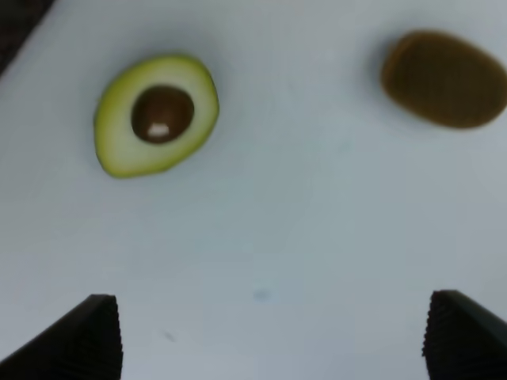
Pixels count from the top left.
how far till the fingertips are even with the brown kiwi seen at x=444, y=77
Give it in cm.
around 19.9 cm
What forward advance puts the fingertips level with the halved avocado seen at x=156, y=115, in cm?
around 16.8 cm
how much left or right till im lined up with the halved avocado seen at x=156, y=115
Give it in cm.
left: 6.0 cm
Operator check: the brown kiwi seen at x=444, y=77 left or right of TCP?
right
